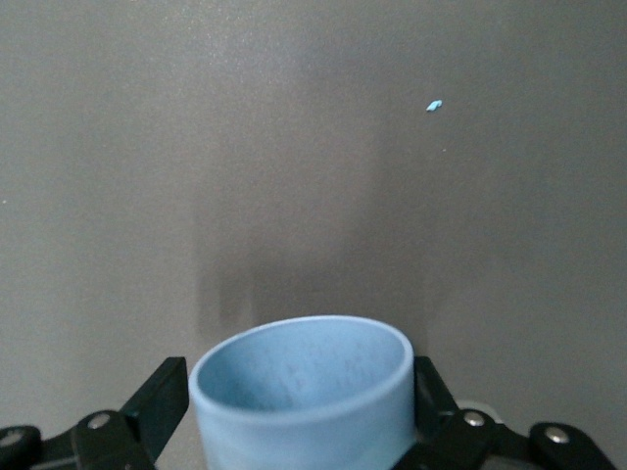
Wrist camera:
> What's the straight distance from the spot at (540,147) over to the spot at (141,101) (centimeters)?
I get 18.7 cm.
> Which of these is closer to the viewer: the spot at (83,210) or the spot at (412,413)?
The spot at (412,413) is nearer the lens.
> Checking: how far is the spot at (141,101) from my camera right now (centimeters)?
I'd say 17.9 cm.
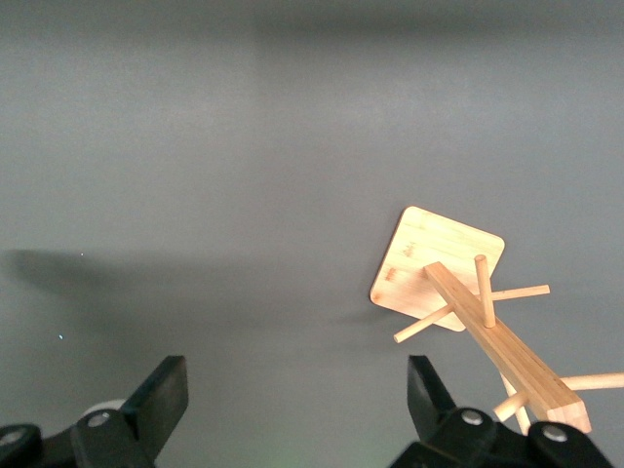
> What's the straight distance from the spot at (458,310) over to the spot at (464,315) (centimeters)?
I get 2.0 cm.
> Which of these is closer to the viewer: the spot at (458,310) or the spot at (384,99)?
The spot at (458,310) is nearer the lens.
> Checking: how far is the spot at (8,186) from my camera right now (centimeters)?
I'd say 56.9 cm.
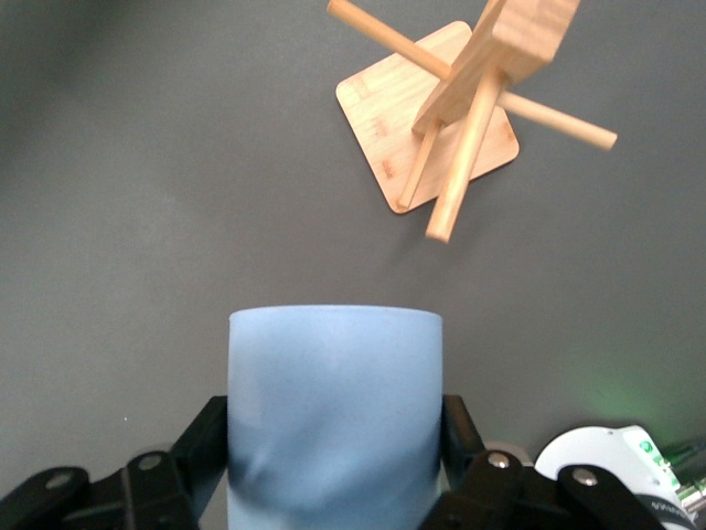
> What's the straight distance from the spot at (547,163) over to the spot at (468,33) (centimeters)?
I get 16.9 cm.
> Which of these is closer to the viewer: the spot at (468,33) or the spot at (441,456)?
The spot at (441,456) is nearer the lens.
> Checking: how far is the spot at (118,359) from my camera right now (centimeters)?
I'd say 55.6 cm.
